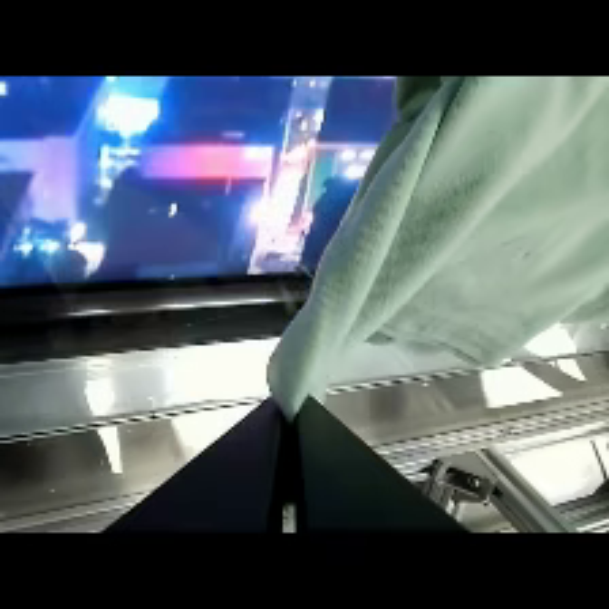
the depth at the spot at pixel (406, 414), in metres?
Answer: 0.410 metres or so.
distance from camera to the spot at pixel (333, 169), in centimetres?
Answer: The camera is 31.7 centimetres from the spot at pixel (333, 169).
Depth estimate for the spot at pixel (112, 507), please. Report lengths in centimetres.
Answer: Estimated at 35.6 centimetres.
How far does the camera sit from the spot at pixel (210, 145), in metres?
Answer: 0.287 metres or so.
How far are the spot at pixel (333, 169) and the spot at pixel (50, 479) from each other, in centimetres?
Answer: 21.0 centimetres or so.
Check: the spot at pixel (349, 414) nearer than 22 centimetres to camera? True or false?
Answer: False.
